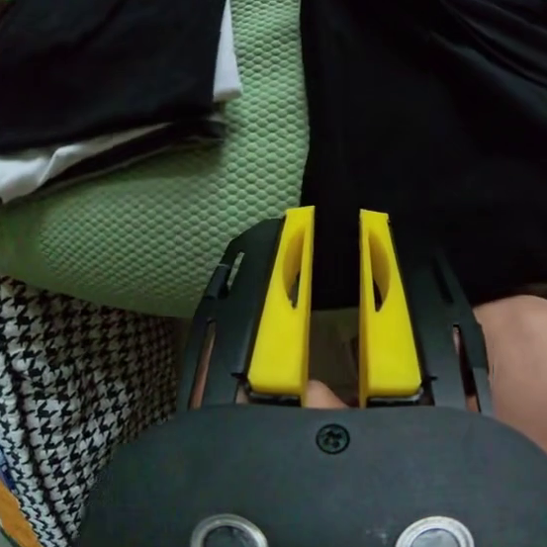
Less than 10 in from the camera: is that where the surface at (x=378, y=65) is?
Yep.
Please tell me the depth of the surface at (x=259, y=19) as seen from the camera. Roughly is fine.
7 in.
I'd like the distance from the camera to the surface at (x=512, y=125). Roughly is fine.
6 in.
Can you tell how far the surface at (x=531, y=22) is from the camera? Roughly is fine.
5 in.
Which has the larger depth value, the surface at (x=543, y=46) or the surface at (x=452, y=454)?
The surface at (x=543, y=46).
